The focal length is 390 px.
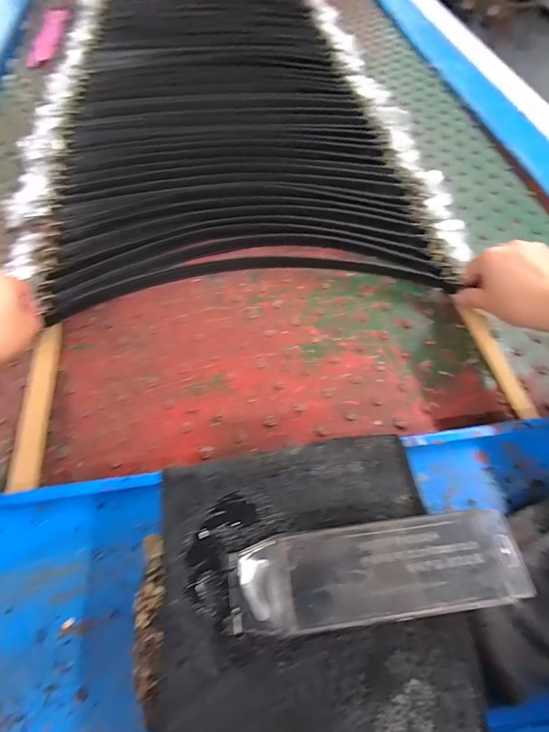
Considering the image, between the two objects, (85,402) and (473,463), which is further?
(85,402)

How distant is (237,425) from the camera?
1.123 ft

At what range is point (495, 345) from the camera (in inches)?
15.48

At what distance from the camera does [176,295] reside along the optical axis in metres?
0.419

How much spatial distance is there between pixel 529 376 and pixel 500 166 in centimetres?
39.3

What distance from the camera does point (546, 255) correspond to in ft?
1.122

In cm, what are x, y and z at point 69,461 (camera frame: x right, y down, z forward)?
(-17.0, 7.9, 32.0)

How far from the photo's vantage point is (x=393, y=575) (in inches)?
7.61

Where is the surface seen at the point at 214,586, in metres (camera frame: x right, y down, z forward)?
(-0.032, 0.117, 0.204)

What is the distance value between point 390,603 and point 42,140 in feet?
2.184

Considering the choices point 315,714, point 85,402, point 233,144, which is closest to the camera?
point 315,714

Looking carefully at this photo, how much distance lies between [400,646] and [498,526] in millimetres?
80

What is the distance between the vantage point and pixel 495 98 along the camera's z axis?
698 millimetres

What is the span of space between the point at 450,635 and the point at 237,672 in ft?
0.355

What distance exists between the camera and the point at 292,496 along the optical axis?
8.98 inches

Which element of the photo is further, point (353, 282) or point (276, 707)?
point (353, 282)

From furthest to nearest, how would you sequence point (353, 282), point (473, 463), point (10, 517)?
1. point (353, 282)
2. point (473, 463)
3. point (10, 517)

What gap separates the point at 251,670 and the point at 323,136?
66.2 cm

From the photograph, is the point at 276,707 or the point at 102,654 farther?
the point at 102,654

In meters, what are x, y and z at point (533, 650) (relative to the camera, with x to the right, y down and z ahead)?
(0.155, 0.170, 0.231)

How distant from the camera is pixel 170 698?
0.181m

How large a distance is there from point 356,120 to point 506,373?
0.461m

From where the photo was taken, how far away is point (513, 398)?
36.5 centimetres
